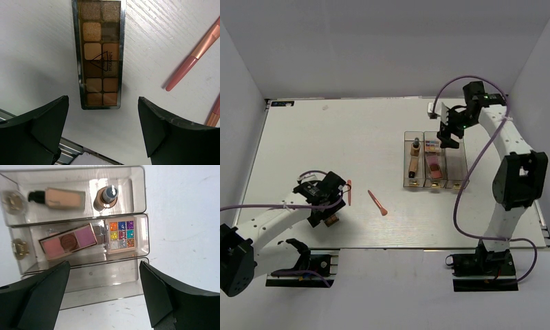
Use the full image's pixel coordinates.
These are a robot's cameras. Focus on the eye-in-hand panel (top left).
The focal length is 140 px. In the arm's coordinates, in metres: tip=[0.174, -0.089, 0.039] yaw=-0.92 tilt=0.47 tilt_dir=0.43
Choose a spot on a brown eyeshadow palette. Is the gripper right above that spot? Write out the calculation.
Brown eyeshadow palette: pixel (100, 55)
Where the gripper would land: (101, 89)
Gap right in the picture ≈ 0.001 m
Gap up in the picture ≈ 0.043 m
Picture right, in the arm's axes = (cos(yaw), sin(yaw)) = (cos(-0.92), sin(-0.92)) = (0.606, -0.796)
Picture up, in the arm's axes = (-sin(yaw), cos(yaw)) = (0.796, 0.606)
Move = gap right × picture right + gap up × picture up = 0.001 × (0.606, -0.796) + 0.043 × (0.796, 0.606) = (0.035, 0.025) m
Goal = tip + move = (0.174, -0.089) + (0.035, 0.025) = (0.209, -0.064) m
Length of the move = √(0.035² + 0.025²) = 0.043 m
Lined up (within 0.02 m)? 0.043 ≥ 0.02, so no
